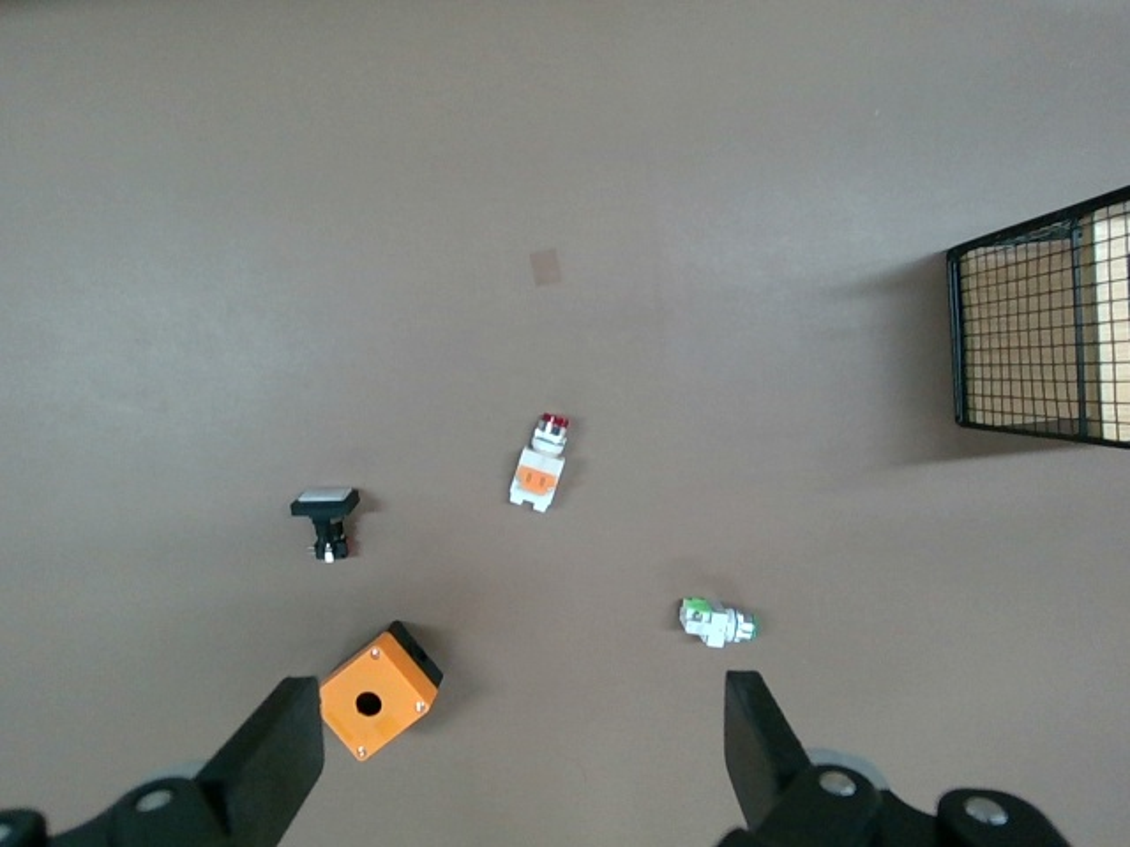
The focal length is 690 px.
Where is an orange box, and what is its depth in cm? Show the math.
Position in the image: (378, 690)
Edge pixels: (351, 659), (408, 728)
Size in the image = sqrt((408 - 351)^2 + (728 - 659)^2) = 89 px
Physical size: about 7.6 cm
Depth = focal length * physical size / size in the image = 690 * 7.6 / 89 = 58.9 cm
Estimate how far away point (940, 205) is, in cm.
58.5
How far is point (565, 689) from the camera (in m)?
0.627
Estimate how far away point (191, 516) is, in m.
0.613
